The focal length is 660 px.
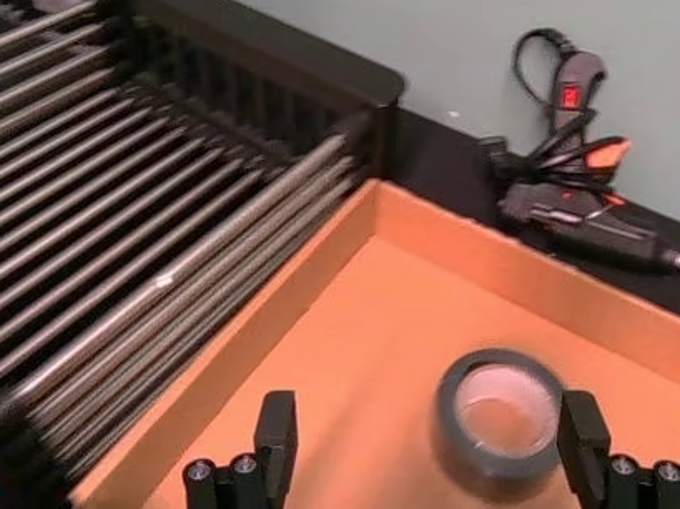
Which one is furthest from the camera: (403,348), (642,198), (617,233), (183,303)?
(642,198)

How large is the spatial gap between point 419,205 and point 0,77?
0.802ft

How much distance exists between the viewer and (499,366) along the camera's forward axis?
286mm

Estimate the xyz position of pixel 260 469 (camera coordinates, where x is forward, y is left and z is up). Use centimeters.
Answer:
(16.0, 1.8, -5.1)

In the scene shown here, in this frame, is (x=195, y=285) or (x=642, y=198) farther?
(x=642, y=198)

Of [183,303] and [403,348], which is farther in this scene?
[403,348]

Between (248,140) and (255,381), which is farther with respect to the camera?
(248,140)

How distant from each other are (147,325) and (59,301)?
0.322ft

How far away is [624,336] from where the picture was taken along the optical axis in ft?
1.02

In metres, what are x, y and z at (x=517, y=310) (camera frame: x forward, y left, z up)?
(0.340, -0.094, -0.029)

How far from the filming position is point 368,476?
0.28 m

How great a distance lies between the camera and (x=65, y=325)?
32.0 cm

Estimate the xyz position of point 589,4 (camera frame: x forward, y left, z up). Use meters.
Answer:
(0.332, -0.134, 0.135)

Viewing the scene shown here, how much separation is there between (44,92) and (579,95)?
0.32 metres

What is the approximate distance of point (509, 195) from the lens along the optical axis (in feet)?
1.19

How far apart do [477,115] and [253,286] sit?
20.5 centimetres

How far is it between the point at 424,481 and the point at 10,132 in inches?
12.30

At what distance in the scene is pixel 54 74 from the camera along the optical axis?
404 mm

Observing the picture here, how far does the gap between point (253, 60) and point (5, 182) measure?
0.16 metres

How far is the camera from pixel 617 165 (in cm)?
34.7

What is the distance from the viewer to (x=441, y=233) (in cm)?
34.3

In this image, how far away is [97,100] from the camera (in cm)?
43.7

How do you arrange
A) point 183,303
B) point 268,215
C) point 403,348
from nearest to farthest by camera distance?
point 183,303 → point 268,215 → point 403,348
